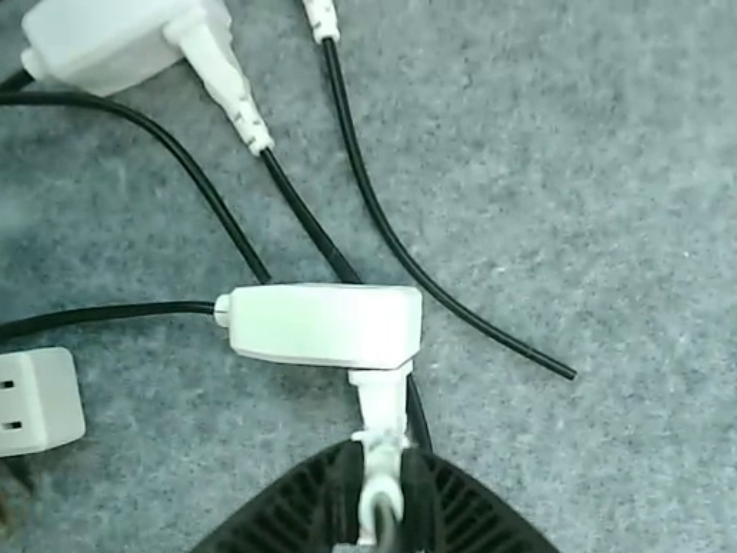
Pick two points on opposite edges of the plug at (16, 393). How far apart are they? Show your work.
True size ≈ 2.9 cm
Edges: (11, 353), (25, 453)
Size in the image = sqrt((25 - 11)^2 + (453 - 353)^2) = 101 px
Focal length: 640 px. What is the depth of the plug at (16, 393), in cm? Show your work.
Distance = focal length * true size / size in the image = 640 * 2.9 / 101 = 18.4 cm
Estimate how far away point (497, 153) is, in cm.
19.0
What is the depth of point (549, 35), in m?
0.188
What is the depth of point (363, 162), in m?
0.193
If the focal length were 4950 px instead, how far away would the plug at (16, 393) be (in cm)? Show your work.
Distance = focal length * true size / size in the image = 4950 * 2.9 / 101 = 142.1 cm
